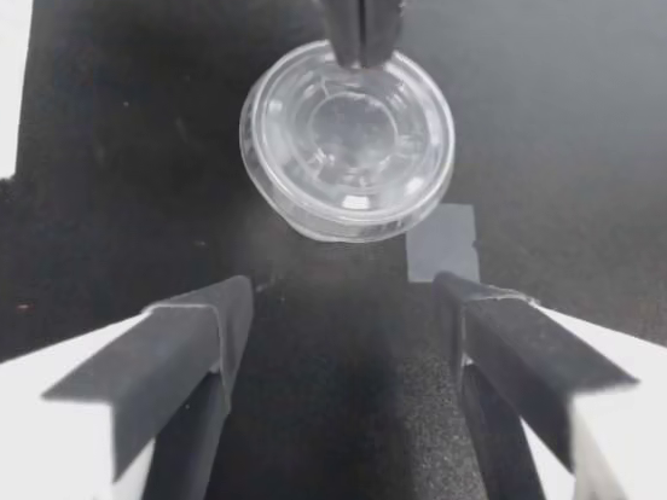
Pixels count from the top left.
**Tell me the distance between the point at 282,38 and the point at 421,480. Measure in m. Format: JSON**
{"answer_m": 0.114}

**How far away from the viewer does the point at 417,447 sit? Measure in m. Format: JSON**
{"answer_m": 0.173}

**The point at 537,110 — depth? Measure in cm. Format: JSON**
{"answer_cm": 20.6}

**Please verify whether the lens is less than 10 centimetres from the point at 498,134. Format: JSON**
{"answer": false}

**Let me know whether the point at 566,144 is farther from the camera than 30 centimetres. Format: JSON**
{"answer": false}

